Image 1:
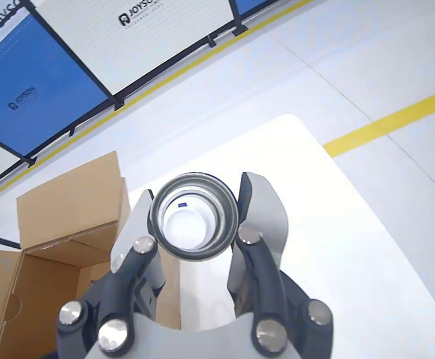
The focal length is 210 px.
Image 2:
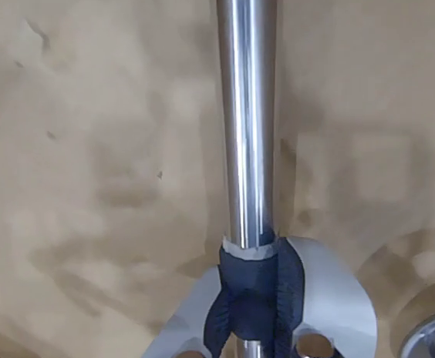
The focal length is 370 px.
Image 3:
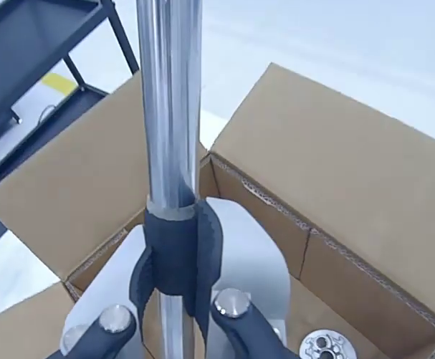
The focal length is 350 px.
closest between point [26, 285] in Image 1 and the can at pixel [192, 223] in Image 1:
can at pixel [192, 223] in Image 1
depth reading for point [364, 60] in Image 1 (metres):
1.35
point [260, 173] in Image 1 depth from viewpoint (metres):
0.47
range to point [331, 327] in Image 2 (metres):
0.09
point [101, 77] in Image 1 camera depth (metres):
2.10
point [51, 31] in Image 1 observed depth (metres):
1.68
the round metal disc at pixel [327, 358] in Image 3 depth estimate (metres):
0.37
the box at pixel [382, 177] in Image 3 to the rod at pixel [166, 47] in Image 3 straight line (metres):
0.30
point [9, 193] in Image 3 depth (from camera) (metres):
0.34
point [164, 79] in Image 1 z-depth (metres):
2.21
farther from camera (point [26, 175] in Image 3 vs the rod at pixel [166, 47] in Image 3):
point [26, 175] in Image 3
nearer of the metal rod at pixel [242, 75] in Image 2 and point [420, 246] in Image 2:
metal rod at pixel [242, 75] in Image 2
